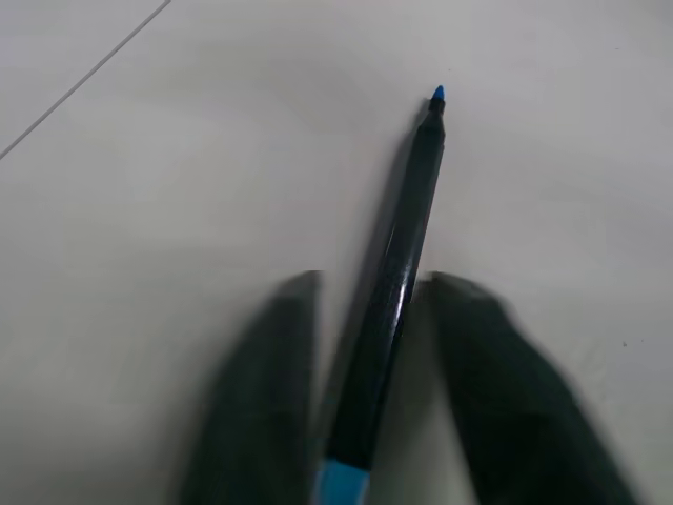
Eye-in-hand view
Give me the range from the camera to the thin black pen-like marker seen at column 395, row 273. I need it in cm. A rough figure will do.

9 cm.

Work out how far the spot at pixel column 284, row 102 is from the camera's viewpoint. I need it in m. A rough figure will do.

0.12 m.

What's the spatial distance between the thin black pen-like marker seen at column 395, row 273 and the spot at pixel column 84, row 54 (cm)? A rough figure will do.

11 cm.

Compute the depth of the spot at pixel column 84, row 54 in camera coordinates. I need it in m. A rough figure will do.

0.12 m.

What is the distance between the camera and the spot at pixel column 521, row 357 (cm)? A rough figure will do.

7 cm.

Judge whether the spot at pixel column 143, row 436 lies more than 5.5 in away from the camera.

No.

